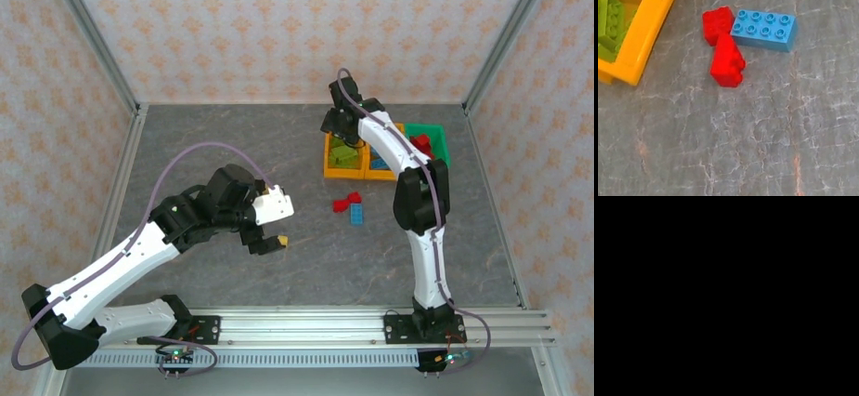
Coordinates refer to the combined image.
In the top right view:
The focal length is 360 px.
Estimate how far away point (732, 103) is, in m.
0.374
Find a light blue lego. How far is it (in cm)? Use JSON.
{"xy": [764, 26], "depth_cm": 36.9}
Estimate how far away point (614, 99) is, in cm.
41.5
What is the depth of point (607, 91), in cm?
42.1
